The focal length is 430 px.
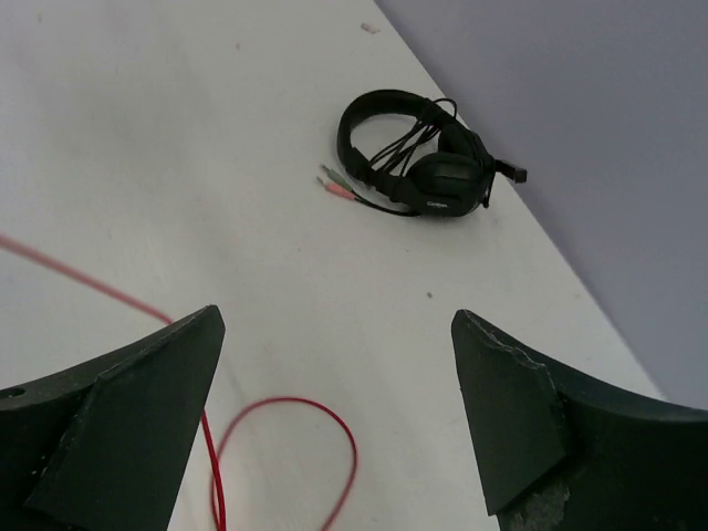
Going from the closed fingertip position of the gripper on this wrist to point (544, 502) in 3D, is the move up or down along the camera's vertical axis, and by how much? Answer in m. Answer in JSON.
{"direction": "down", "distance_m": 0.029}

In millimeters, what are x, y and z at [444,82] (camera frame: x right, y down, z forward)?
(138, -292, 663)

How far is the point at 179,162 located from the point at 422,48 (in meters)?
0.447

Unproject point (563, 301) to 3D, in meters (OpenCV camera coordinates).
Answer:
(0.249, 0.035, 0.514)

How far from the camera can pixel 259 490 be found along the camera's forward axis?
1.035 ft

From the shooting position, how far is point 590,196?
0.513 meters

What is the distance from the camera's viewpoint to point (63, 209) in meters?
0.376

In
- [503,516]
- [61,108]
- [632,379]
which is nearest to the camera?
[503,516]

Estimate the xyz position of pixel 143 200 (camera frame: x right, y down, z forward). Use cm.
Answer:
(-19.8, -6.7, 40.5)

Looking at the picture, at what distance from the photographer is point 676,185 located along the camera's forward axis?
0.434 m

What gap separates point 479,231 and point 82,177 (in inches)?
16.79

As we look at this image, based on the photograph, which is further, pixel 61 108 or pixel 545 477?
pixel 61 108

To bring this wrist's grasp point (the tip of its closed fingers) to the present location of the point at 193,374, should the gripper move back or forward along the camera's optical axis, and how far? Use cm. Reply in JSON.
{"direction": "back", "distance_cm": 2.4}

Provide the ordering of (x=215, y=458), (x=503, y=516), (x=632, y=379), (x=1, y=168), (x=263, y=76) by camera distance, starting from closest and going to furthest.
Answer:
(x=503, y=516) → (x=215, y=458) → (x=1, y=168) → (x=632, y=379) → (x=263, y=76)

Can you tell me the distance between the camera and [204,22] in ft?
1.846

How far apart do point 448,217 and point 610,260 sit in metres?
0.198

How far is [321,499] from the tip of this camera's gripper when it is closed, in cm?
23.5

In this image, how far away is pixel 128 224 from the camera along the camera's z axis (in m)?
0.388

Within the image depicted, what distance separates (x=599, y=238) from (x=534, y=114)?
0.175m

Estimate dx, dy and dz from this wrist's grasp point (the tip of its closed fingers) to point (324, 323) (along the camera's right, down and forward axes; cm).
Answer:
(-2.1, 3.1, 25.1)

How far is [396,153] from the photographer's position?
19.60 inches

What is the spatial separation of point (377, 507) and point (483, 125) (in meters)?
0.515

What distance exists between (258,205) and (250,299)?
0.108m

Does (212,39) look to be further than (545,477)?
Yes

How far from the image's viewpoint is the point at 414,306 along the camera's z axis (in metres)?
0.441

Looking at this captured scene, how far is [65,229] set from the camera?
0.367 metres
